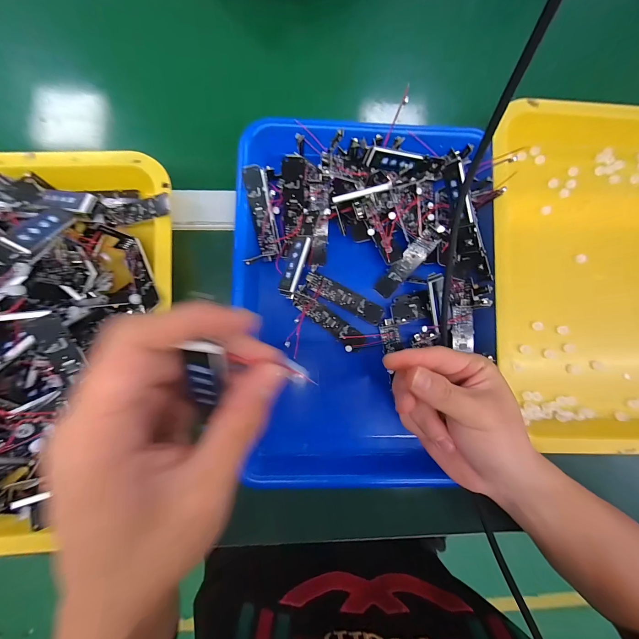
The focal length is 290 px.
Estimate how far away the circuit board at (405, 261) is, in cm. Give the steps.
Edges: (442, 226), (378, 292)
Real size ≈ 8.8 cm
Size in pixels = √((442 − 378)² + (292 − 226)²) = 92 px
Depth = focal length × real size ÷ size in pixels = 290 × 8.8 ÷ 92 = 27.7 cm
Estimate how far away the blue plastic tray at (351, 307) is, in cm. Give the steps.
Edges: (362, 121), (362, 489)
Real size ≈ 33.6 cm
Size in pixels = 489 − 121 = 368 px
Depth = focal length × real size ÷ size in pixels = 290 × 33.6 ÷ 368 = 26.5 cm
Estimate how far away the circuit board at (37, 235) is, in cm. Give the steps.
Edges: (18, 246), (63, 210)
Real size ≈ 4.3 cm
Size in pixels = √((63 − 18)² + (246 − 210)²) = 58 px
Depth = focal length × real size ÷ size in pixels = 290 × 4.3 ÷ 58 = 21.5 cm
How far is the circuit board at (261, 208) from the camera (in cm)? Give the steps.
Edges: (258, 165), (262, 259)
Real size ≈ 8.7 cm
Size in pixels = √((262 − 258)² + (259 − 165)²) = 94 px
Depth = focal length × real size ÷ size in pixels = 290 × 8.7 ÷ 94 = 26.8 cm
